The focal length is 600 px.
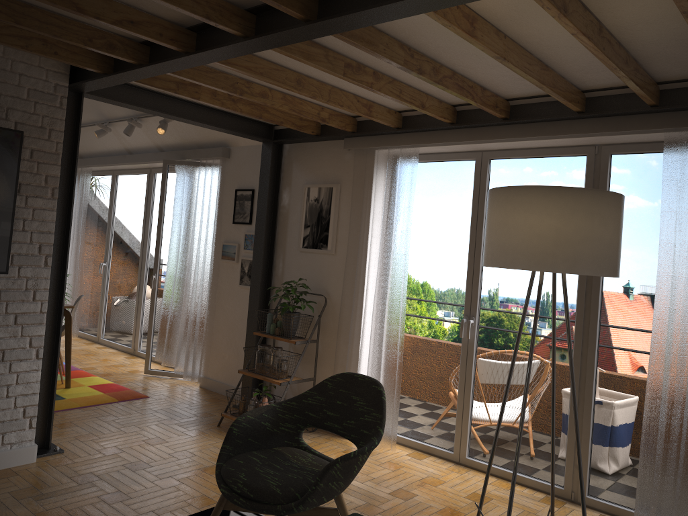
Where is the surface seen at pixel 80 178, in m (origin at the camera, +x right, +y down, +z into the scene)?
(-3.43, -0.71, 7.75)

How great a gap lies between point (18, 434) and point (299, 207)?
2652 mm

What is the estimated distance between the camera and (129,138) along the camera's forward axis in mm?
6775

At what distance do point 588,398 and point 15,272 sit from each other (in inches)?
141

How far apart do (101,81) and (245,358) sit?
7.73 ft

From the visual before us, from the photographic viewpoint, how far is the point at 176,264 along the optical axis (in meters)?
6.11

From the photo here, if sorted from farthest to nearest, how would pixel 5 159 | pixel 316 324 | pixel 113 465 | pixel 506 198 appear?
1. pixel 316 324
2. pixel 113 465
3. pixel 5 159
4. pixel 506 198

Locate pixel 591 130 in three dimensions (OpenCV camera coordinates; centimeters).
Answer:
(146, -60, 351)

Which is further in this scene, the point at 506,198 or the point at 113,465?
the point at 113,465

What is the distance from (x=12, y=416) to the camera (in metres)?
3.57

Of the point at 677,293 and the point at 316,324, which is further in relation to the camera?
the point at 316,324

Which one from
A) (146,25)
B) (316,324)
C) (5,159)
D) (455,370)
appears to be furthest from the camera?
(316,324)

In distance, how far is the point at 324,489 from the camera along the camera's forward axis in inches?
96.0

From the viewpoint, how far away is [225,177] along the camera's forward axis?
231 inches

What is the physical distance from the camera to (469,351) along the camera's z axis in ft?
14.0

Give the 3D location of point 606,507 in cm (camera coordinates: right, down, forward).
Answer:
(158, 166, 359)

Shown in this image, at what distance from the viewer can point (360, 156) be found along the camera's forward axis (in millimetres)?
4714

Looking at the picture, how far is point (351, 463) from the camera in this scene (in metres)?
2.51

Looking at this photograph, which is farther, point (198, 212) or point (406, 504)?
point (198, 212)

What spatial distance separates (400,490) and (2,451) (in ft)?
7.87

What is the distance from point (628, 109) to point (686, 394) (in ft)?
5.19

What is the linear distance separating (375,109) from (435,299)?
148 centimetres

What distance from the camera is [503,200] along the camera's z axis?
203 cm
